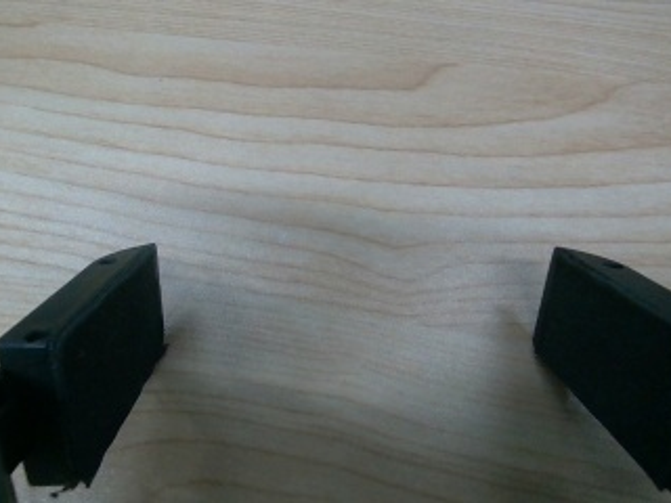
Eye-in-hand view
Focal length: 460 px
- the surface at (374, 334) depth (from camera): 4.0 in.
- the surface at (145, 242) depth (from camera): 4.3 in.
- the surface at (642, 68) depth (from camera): 5.8 in.
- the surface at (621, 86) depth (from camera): 5.6 in.
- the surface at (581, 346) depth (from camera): 3.2 in.
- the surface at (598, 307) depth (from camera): 3.0 in.
